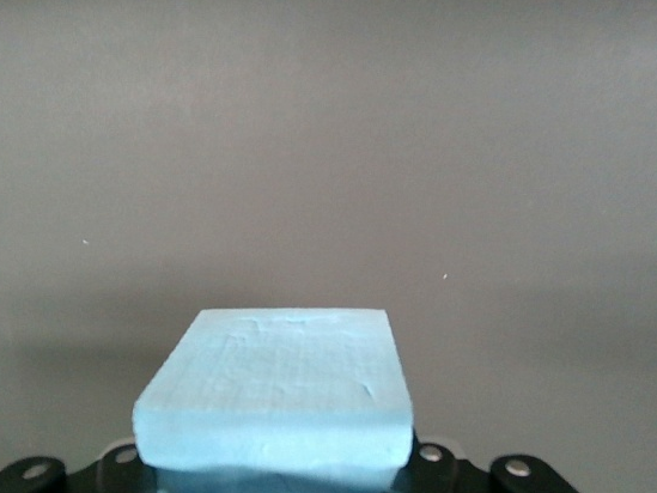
distance from the spot at (291, 12) to the blue block @ (277, 384): 43.9cm.
depth of the spot at (371, 318): 15.2cm.
the blue block @ (277, 384) depth: 11.0cm.
depth of the spot at (470, 299): 49.8cm.
the spot at (254, 302) z-depth: 53.2cm.
measured depth of the spot at (291, 12): 45.9cm.
distance between the spot at (341, 117) and the spot at (470, 299): 23.5cm.
